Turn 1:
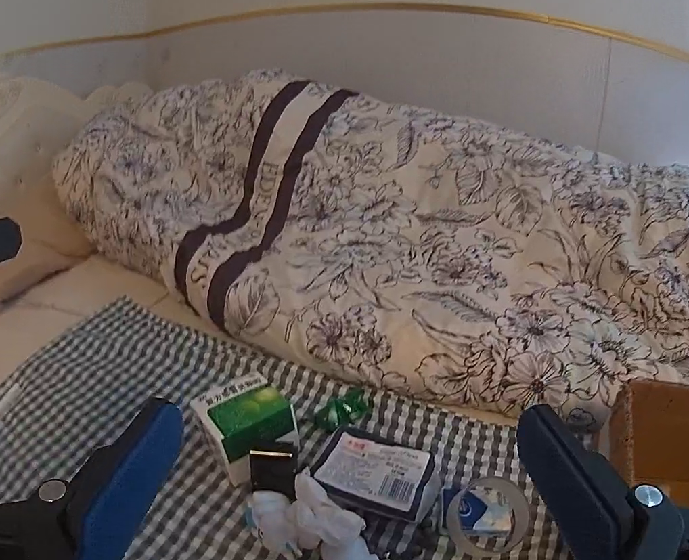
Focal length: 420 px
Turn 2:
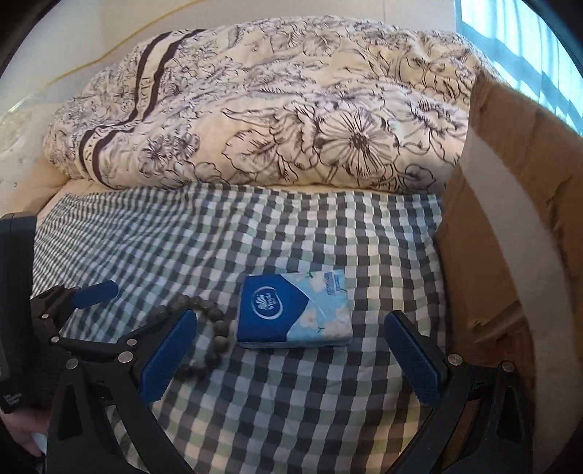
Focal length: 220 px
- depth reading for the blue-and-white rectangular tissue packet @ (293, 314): 14 cm
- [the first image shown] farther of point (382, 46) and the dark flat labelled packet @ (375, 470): Point (382, 46)
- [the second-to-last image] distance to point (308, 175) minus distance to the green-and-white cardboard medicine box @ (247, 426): 41 cm
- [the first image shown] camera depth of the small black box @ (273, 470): 38 cm
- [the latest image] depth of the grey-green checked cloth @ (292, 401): 11 cm
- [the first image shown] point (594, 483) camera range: 7 cm
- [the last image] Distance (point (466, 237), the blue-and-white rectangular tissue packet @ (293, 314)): 12 cm
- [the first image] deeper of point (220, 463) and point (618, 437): Point (220, 463)
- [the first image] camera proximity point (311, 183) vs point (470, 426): Point (470, 426)
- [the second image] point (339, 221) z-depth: 21 cm
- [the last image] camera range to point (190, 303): 17 cm
